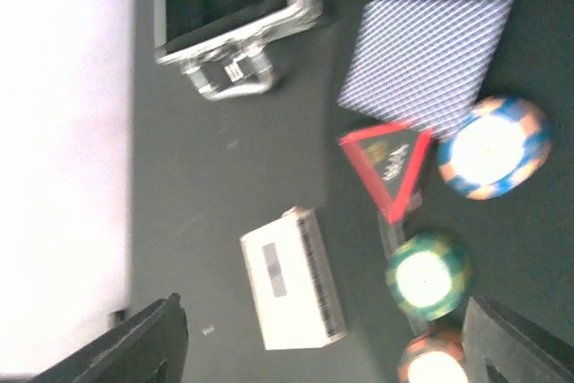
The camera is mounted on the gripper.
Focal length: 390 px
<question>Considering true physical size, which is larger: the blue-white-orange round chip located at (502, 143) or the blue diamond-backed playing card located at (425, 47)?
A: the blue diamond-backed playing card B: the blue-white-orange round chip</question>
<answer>A: the blue diamond-backed playing card</answer>
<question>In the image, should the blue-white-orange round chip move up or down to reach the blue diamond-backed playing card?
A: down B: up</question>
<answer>B: up</answer>
